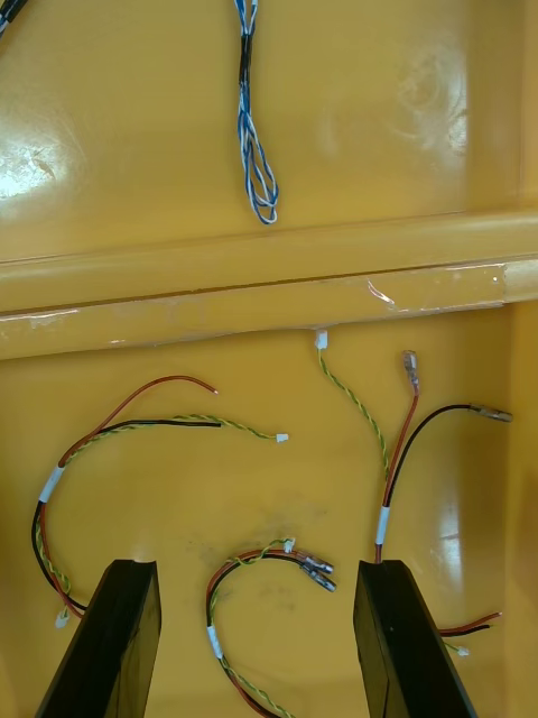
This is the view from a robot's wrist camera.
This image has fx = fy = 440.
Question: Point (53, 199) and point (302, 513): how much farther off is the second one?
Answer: Roughly 3.8 cm farther from the camera.

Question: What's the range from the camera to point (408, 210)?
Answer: It's about 21.0 cm away.

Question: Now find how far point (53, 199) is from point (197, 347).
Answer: Close to 9.6 cm.

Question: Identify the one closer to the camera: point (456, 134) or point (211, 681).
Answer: point (456, 134)

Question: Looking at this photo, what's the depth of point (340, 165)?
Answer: Somewhere near 20.4 cm.

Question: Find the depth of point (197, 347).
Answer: About 22.1 cm from the camera.

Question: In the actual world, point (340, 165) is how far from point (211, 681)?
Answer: I get 30.0 cm.

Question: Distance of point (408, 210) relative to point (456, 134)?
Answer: About 4.0 cm.

